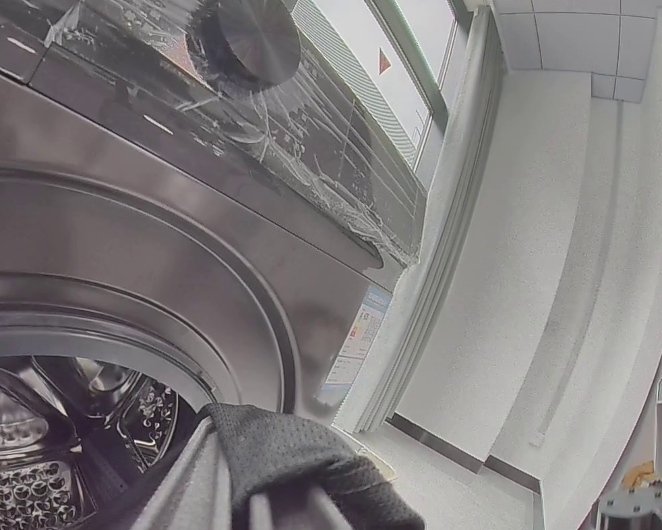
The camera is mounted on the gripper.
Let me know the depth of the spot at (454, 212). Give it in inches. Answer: 84.5
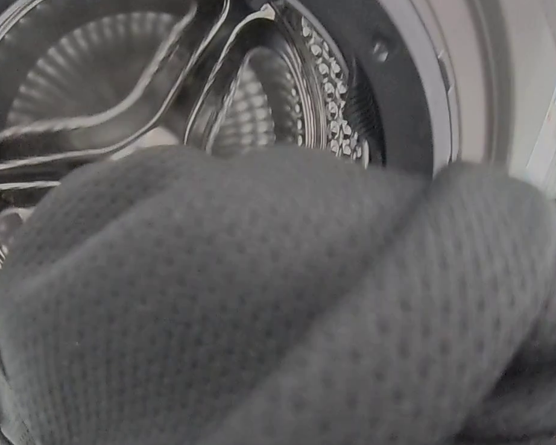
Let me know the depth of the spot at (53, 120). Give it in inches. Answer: 12.1
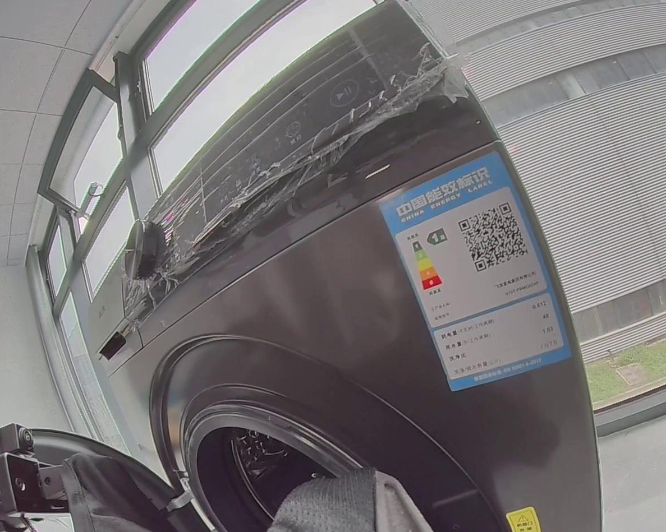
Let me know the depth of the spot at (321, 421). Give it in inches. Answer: 7.6
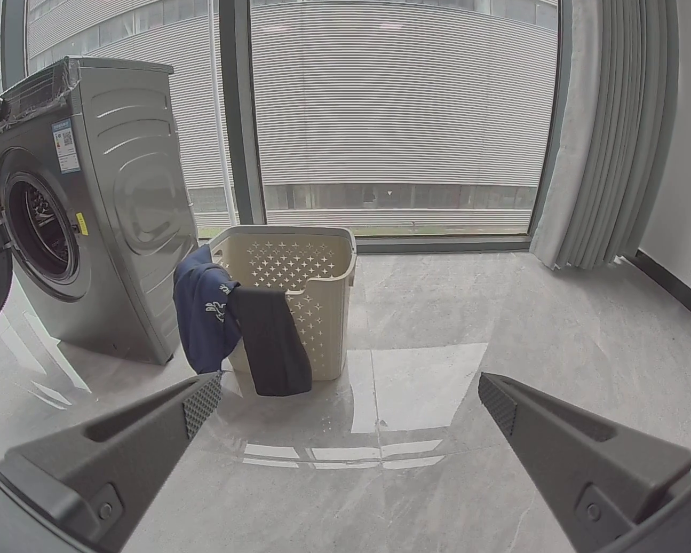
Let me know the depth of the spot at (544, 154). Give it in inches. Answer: 44.9
